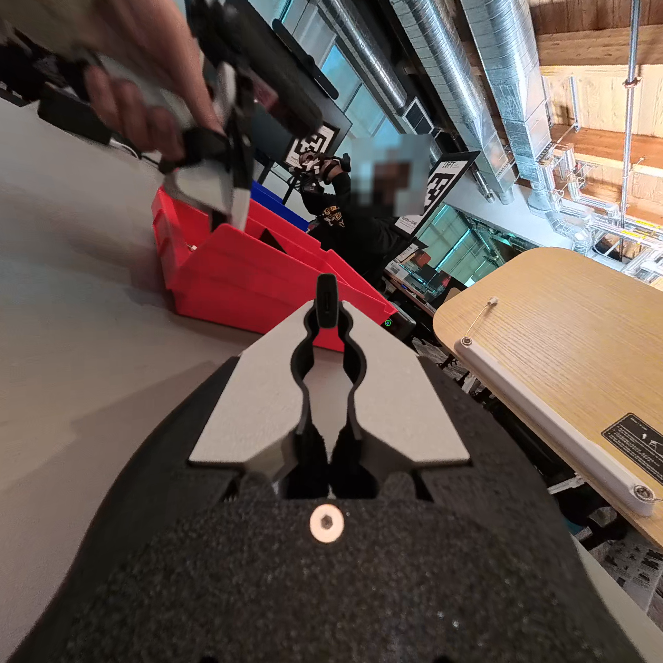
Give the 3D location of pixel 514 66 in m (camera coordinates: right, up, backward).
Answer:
(1.737, 2.517, -2.642)

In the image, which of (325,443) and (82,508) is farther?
(325,443)

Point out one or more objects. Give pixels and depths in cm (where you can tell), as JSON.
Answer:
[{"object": "wooden tabletop", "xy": [556, 340], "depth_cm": 33.6}, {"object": "seated person", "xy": [355, 230], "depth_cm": 118.8}, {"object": "red bin", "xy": [251, 286], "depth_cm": 27.5}, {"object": "blue bin", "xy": [276, 204]}, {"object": "slim black hub", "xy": [326, 298], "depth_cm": 12.1}]

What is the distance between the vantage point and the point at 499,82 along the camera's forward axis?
2.889 m

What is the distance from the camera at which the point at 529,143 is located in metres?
3.374

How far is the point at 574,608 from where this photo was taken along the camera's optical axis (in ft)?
0.141

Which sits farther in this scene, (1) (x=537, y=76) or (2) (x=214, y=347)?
(1) (x=537, y=76)

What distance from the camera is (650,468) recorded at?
251mm

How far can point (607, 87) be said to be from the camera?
2.881 metres

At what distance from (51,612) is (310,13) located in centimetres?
554.9

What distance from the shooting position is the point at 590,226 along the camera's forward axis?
158.04 inches

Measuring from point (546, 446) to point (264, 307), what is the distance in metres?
1.695

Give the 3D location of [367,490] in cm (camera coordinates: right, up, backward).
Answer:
(2.9, -12.9, -22.5)

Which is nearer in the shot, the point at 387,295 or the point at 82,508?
the point at 82,508

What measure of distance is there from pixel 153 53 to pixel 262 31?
3.834 m

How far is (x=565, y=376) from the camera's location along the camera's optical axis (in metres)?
0.312

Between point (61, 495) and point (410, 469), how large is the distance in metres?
0.150

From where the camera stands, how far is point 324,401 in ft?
0.988
